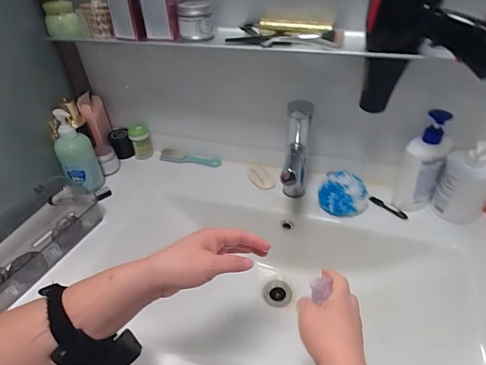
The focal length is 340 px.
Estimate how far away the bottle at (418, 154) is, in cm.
62.7
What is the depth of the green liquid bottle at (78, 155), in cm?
71.7
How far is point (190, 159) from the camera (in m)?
0.832
